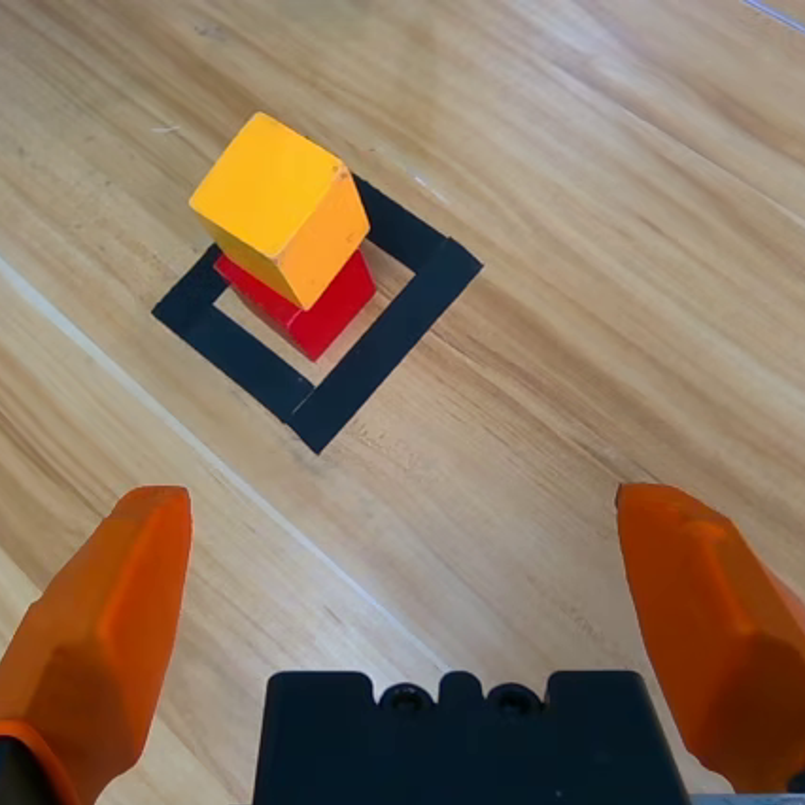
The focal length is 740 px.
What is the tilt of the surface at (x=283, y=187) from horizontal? 0°
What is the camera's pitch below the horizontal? 72°
